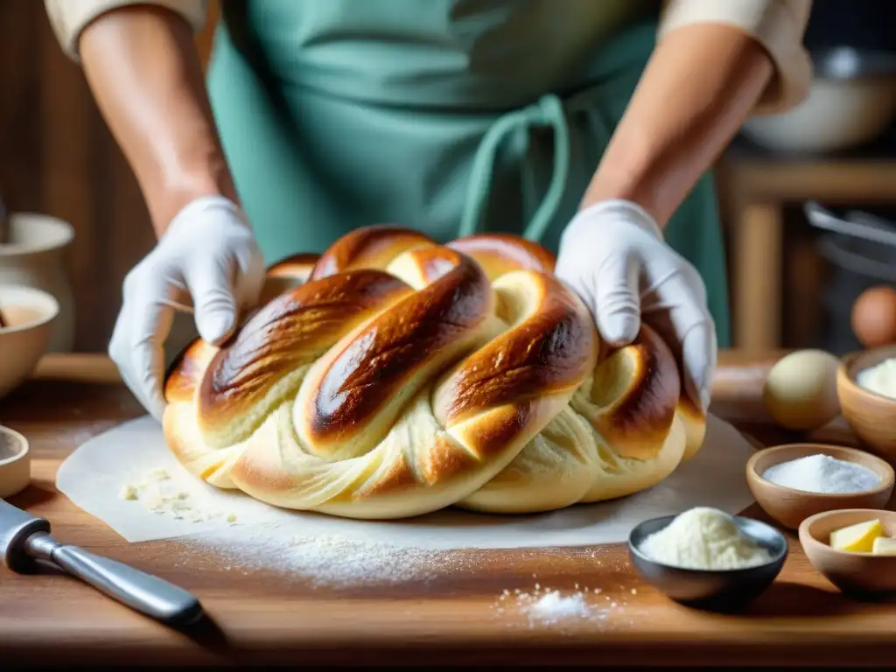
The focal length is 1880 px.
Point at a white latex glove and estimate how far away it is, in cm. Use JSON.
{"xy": [182, 283], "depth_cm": 118.3}
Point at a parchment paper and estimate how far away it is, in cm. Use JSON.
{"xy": [433, 534], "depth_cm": 105.6}
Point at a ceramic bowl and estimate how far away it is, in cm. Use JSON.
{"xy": [705, 580], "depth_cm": 94.2}
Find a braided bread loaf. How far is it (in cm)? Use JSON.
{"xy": [427, 387], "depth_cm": 108.2}
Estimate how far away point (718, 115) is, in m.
1.284
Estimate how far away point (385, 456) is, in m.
1.055
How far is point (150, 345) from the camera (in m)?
1.164
